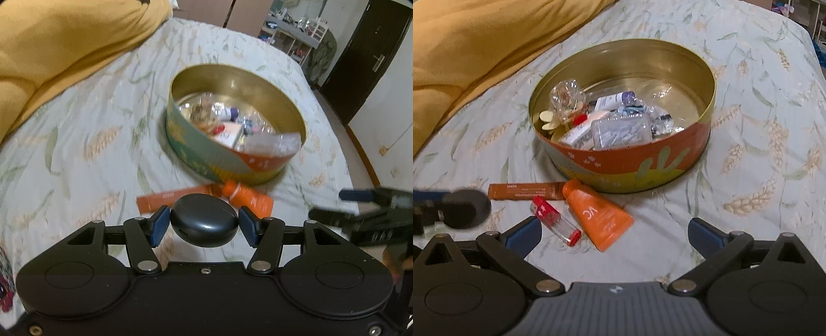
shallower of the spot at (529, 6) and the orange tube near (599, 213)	The orange tube near (599, 213)
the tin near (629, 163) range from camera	24.4 centimetres
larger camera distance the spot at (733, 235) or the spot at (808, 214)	The spot at (808, 214)
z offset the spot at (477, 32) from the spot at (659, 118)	6.0 centimetres
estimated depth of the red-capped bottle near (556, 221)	27.4 centimetres
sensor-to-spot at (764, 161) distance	27.0 centimetres
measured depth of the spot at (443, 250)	6.6 centimetres
